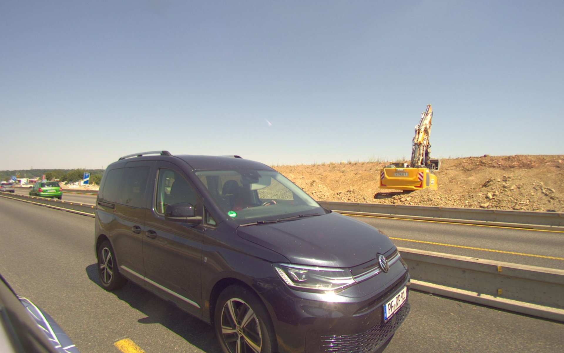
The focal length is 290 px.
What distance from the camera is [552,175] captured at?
28.4 metres

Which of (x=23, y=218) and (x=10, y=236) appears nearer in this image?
(x=10, y=236)

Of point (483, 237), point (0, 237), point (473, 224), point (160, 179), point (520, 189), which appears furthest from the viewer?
point (520, 189)

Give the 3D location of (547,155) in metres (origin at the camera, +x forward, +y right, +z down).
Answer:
(30.81, 28.35, -2.05)

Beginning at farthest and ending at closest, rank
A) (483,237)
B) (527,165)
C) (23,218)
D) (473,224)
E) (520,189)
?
(527,165)
(520,189)
(23,218)
(473,224)
(483,237)

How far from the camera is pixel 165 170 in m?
4.28

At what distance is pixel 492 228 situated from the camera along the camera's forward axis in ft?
28.5

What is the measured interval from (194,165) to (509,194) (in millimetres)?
14852

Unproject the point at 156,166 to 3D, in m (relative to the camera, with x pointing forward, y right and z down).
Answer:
(4.34, -1.80, -0.13)

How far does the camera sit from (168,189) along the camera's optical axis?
15.9ft

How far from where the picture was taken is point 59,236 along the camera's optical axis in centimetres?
813

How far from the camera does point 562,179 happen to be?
2777cm

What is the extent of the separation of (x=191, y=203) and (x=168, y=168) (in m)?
0.88

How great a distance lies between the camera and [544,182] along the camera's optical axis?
13.5 metres

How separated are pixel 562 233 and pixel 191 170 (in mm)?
9624

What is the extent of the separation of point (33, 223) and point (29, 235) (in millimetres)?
3284

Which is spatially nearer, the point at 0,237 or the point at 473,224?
the point at 0,237

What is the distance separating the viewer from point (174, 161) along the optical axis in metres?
4.91

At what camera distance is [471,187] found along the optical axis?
31300 millimetres

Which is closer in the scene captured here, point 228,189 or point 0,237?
point 228,189

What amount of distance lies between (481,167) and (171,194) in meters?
37.6

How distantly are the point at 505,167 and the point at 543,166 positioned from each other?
9.83 ft

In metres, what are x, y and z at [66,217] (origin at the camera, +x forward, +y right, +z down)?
(12.48, -8.99, 1.75)
